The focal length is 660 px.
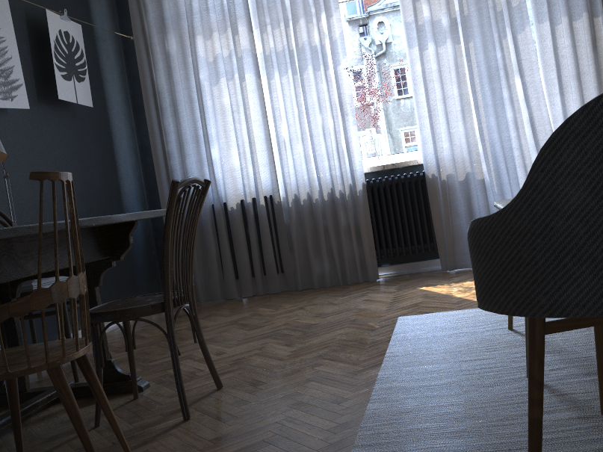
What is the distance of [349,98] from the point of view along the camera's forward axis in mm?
4804

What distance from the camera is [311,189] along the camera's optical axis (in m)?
4.87

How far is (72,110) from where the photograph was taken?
450cm

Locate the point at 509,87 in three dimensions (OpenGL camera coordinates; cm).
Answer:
(143, 95, -450)

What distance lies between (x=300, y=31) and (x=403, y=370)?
10.3 ft

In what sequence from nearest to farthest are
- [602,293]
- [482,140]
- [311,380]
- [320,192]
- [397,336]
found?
[602,293] → [311,380] → [397,336] → [482,140] → [320,192]

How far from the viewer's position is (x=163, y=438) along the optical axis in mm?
2117

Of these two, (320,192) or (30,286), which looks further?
(320,192)

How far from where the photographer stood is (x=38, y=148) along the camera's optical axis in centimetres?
408

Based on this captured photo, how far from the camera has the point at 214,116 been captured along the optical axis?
504 cm

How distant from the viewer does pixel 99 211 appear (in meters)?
4.66

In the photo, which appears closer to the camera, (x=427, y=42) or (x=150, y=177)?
(x=427, y=42)

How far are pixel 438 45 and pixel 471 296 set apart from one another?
6.26 ft

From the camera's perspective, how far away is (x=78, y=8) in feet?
15.7

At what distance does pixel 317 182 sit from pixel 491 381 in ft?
9.64

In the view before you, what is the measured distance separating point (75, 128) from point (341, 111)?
1.84 m

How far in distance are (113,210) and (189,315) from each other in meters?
2.52

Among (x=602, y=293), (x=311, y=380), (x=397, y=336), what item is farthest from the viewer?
(x=397, y=336)

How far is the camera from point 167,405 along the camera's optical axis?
8.16ft

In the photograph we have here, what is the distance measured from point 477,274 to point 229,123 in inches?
148

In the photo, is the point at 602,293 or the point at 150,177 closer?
the point at 602,293

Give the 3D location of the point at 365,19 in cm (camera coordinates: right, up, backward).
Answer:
(50, 161, -511)

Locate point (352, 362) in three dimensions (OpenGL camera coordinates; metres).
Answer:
(0.20, -0.55, -2.66)
